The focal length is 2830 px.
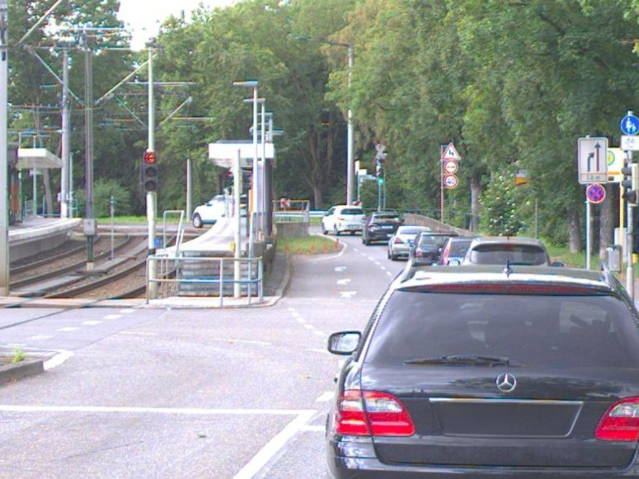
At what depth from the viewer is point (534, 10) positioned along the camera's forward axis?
251 feet

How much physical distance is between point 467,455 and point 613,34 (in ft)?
213

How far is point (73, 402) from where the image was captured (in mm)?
25334

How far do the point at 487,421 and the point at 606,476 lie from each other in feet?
1.98

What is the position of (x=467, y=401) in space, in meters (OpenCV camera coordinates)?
(0.67, 0.74, 12.88)

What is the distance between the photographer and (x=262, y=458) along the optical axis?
781 inches

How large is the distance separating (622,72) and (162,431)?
187 ft

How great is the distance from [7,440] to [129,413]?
10.1 feet

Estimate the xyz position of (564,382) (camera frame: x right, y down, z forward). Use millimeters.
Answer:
(1120, 652, 12883)

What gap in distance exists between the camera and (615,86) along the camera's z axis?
78.4m

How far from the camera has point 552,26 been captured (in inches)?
3005

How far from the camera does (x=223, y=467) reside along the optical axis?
19.2 m

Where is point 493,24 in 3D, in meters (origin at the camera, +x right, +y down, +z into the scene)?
(4.88, -5.99, 79.20)

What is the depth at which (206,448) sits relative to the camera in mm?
20741

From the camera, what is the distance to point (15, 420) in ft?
77.1

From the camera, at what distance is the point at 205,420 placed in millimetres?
23619

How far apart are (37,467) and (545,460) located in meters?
6.70
